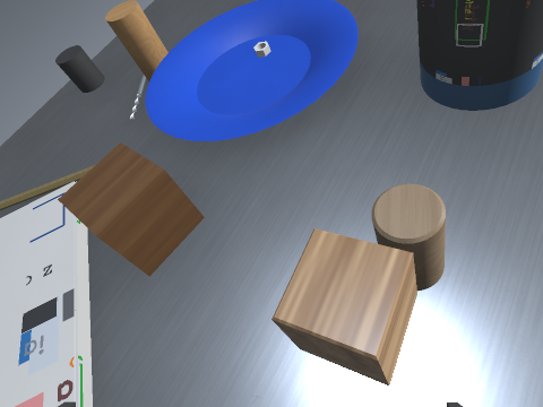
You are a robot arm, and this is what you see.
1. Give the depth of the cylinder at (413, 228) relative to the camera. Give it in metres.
0.120 metres
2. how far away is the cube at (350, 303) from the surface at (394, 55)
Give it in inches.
6.6 inches
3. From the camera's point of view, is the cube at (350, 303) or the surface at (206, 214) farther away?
The surface at (206, 214)
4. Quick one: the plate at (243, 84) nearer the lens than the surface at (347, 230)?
Nope
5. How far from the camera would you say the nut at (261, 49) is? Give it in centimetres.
26.3 centimetres
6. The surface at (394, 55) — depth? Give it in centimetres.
23.0 centimetres
